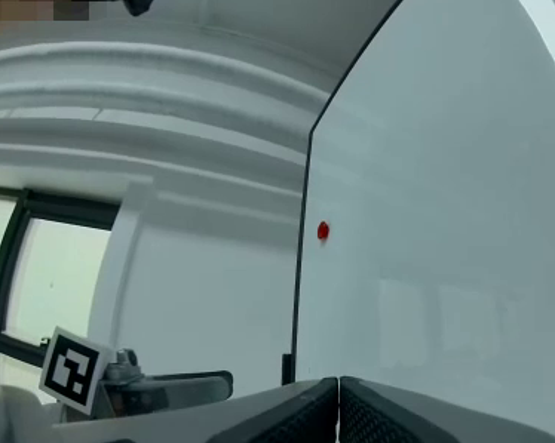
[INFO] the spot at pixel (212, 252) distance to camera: 1.044 m
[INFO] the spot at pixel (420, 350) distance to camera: 0.121 m
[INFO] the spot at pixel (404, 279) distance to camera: 0.160 m
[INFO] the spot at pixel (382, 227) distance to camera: 0.210 m
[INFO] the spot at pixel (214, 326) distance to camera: 0.895 m
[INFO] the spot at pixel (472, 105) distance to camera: 0.128 m
